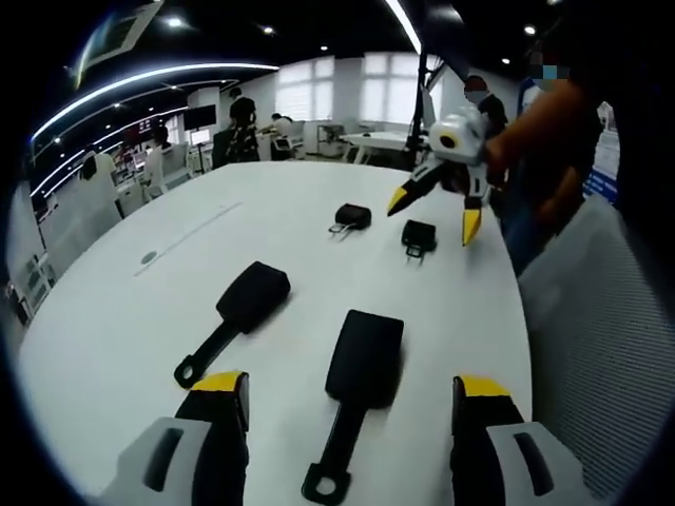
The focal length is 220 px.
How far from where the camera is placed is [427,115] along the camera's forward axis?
2.409ft

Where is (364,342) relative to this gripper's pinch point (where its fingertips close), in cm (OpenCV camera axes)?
(0.7, -0.5, 4.7)

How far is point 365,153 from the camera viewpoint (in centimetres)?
204.2

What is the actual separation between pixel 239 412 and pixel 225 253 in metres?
0.287

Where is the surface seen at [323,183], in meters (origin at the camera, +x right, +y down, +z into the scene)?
(-0.070, -0.228, 0.549)

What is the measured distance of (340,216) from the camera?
1.155 ft

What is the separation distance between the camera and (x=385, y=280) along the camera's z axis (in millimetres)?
260

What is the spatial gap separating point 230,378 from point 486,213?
1.833 feet

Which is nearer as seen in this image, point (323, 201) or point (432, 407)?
point (432, 407)

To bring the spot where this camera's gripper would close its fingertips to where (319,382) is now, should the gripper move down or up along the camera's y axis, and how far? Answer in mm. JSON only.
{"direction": "down", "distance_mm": 31}

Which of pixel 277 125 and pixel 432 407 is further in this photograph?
pixel 277 125

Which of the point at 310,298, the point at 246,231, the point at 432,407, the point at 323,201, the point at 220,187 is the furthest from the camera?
the point at 220,187

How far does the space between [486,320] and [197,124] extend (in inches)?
151.85

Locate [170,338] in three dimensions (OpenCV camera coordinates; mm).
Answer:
(-198, 74, 180)

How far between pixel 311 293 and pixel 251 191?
431 mm

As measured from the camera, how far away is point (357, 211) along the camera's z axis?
348mm

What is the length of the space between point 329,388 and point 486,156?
1.155ft

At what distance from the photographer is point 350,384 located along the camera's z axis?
0.465 feet

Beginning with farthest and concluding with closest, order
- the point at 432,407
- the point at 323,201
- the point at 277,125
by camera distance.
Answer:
the point at 277,125
the point at 323,201
the point at 432,407

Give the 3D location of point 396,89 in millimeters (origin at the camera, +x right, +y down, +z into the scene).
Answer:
(795, -3160, 2865)

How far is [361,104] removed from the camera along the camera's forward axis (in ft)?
10.633

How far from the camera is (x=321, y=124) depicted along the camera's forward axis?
3694 mm

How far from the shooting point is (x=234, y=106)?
2.030 m

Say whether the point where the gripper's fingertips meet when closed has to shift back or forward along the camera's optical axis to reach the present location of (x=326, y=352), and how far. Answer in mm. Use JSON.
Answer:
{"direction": "forward", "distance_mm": 71}

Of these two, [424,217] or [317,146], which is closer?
[424,217]

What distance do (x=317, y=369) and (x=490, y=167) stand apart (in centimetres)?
34.9

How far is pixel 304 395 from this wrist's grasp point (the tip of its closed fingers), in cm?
6.7
